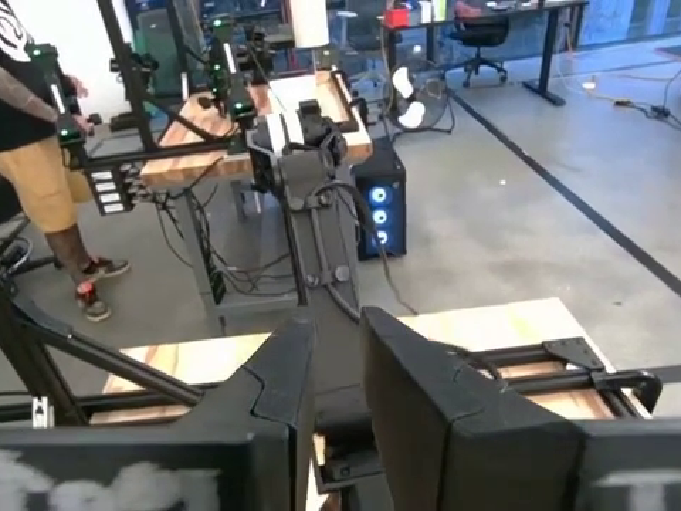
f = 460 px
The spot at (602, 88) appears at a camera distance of 4.33 m.
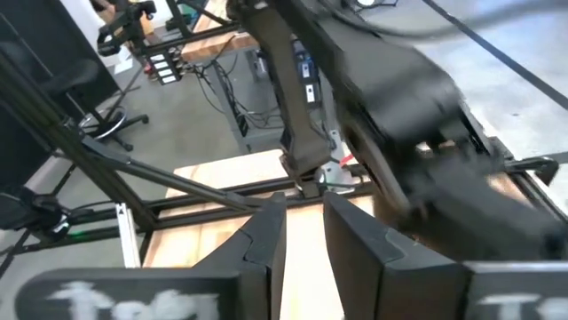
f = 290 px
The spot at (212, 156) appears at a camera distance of 2.08 m.
